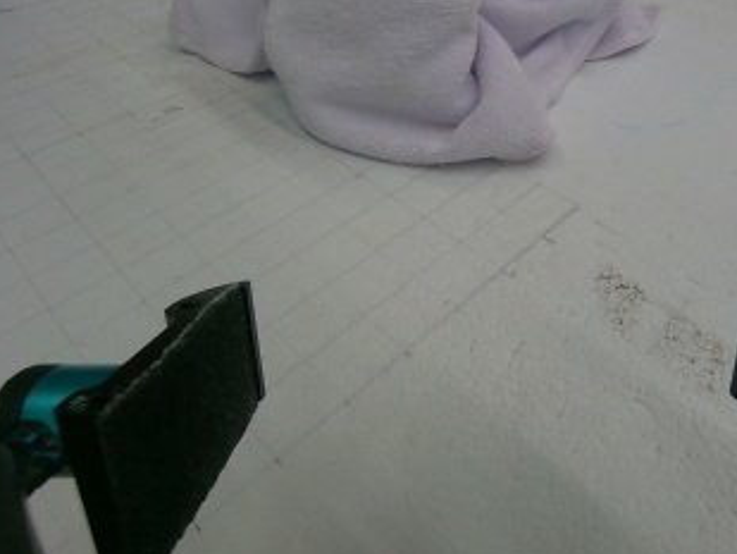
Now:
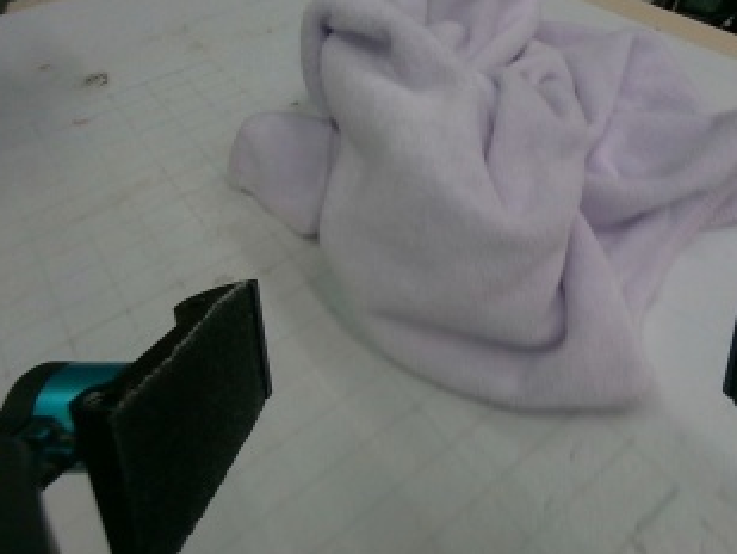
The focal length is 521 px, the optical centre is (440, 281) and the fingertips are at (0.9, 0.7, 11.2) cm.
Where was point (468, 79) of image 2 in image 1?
out of view
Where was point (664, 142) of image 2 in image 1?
out of view
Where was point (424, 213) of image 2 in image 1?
out of view
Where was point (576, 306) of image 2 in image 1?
[487, 76]
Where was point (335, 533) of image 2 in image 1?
[294, 254]
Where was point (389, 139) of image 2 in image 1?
out of view
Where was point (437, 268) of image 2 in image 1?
[369, 41]
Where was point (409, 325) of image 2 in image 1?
[348, 110]
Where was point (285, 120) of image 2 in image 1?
out of view
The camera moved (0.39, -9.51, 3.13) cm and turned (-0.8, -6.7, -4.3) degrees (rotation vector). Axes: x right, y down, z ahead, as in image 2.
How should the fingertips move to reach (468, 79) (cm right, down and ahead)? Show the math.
Match in image 1: out of view, so can't triangulate
Depth ~ 19.1 cm
Right of the camera = (x - centre x) * depth / focal length = (468 - 440) * 19.1 / 521 = 1.0 cm
Down from the camera = (y - centre y) * depth / focal length = (79 - 281) * 19.1 / 521 = -7.4 cm
Offset = (right, down, depth) - fingertips = (1.0, -7.4, 19.1) - (0.9, 0.7, 11.2) = (0.1, -8.1, 7.9) cm
Would closing now pinch that exact spot? no
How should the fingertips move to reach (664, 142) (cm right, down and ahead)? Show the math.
Match in image 1: out of view, so can't triangulate
Depth ~ 24.9 cm
Right of the camera = (x - centre x) * depth / focal length = (664 - 440) * 24.9 / 521 = 10.7 cm
Down from the camera = (y - centre y) * depth / focal length = (142 - 281) * 24.9 / 521 = -6.6 cm
Offset = (right, down, depth) - fingertips = (10.7, -6.6, 24.9) - (0.9, 0.7, 11.2) = (9.8, -7.3, 13.7) cm
Would closing now pinch that exact spot? no
